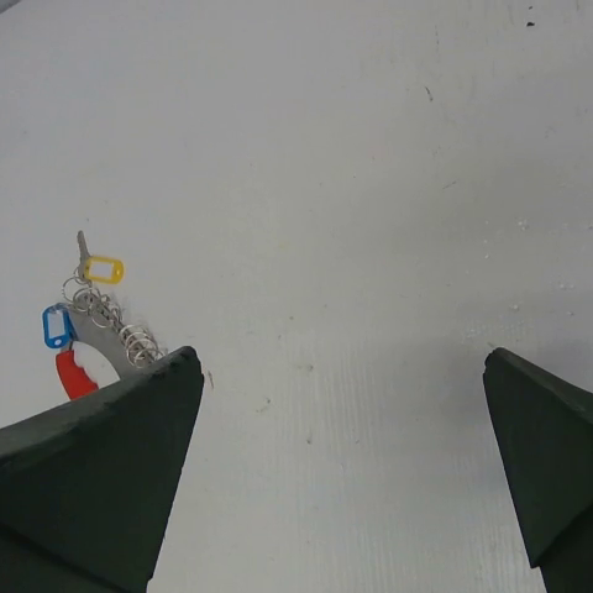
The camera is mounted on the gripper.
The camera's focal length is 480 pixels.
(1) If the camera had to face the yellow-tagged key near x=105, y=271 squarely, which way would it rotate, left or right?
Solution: left
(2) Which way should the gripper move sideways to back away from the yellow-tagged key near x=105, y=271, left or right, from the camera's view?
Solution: right
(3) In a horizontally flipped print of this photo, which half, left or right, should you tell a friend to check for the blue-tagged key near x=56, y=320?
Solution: right
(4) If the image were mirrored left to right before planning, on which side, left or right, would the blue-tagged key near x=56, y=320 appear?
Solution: right
